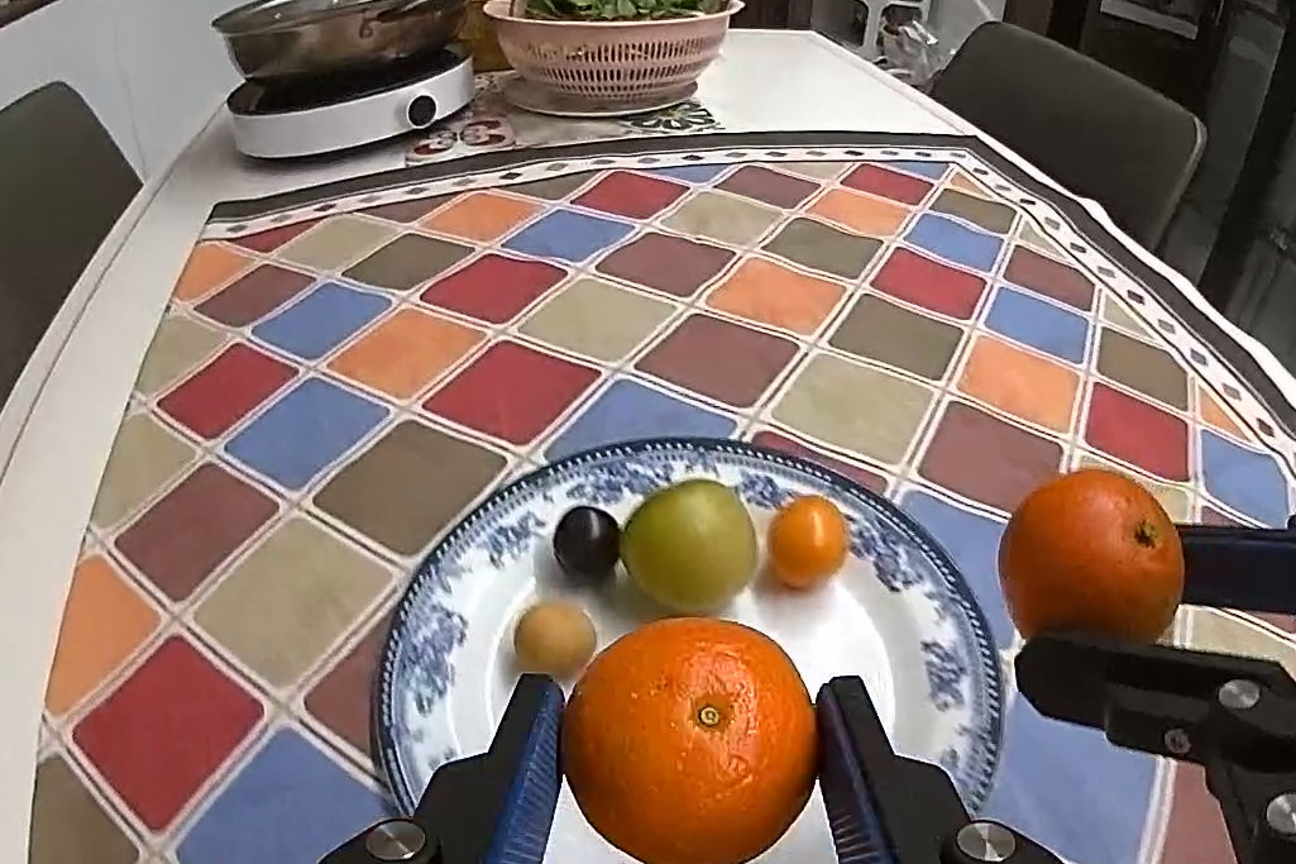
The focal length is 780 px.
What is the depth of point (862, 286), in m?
0.464
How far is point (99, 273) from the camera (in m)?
0.476
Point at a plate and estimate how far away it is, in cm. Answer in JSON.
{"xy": [472, 666], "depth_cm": 26.1}
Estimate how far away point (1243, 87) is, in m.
1.086
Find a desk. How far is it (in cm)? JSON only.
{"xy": [105, 349], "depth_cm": 40.1}
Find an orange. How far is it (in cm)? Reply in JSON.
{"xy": [689, 741], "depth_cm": 10.2}
